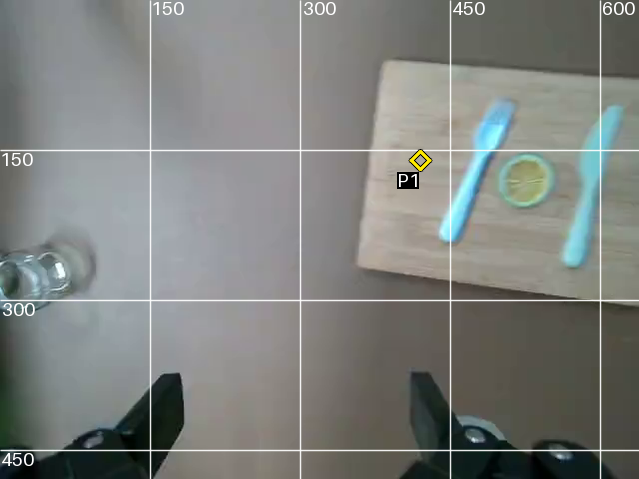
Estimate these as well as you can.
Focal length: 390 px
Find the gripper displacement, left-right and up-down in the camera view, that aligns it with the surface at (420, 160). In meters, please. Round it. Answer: right 0.12 m / up 0.11 m
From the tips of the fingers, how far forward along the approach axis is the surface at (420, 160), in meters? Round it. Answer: around 0.31 m
